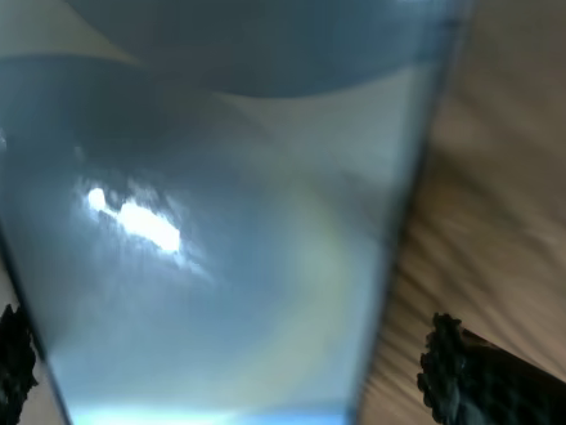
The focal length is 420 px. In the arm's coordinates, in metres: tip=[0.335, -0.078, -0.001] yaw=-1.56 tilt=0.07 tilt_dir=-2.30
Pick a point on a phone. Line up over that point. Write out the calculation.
Phone: at (188, 102)
Going straight down, the gripper lands at: (228, 328)
Error right in the picture ≈ -0.007 m
Error up in the picture ≈ 0.054 m
Picture right, in the arm's axes = (cos(yaw), sin(yaw)) = (cos(-1.56), sin(-1.56)) = (0.011, -1.000)
Picture up, in the arm's axes = (-sin(yaw), cos(yaw)) = (1.000, 0.011)
Move = error right × picture right + error up × picture up = -0.007 × (0.011, -1.000) + 0.054 × (1.000, 0.011) = (0.054, 0.008) m
New position = tip + move = (0.335, -0.078) + (0.054, 0.008) = (0.389, -0.070) m
Distance to move = √(0.054² + 0.008²) = 0.055 m
Lined up to begin with (within 0.02 m)? 0.055 ≥ 0.02, so no
